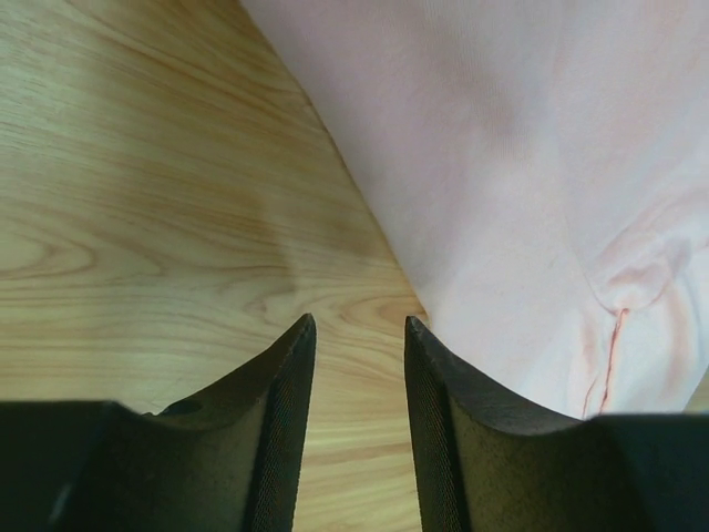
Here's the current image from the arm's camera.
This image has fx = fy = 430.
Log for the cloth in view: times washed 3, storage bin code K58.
Operator: Range to the pink shirt at (521, 166)? [cm]
Robot: 15.3 centimeters
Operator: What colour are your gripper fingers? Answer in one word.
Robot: Black
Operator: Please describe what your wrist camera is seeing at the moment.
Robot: Two dark gripper fingers reach up from the bottom of the view, with a gap between them. Beyond them, a piece of pale pink cloth with a visible seam lies on a light wooden surface with a clear grain pattern.
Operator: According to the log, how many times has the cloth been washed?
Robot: The log says the cloth has been washed 3 times.
Operator: Figure out the depth difference between the spot at pixel (688, 55) and the closer spot at pixel (74, 78)
[cm]
Robot: 5.9 centimeters
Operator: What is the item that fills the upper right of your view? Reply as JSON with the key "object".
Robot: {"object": "pale pink fabric, possibly a garment"}
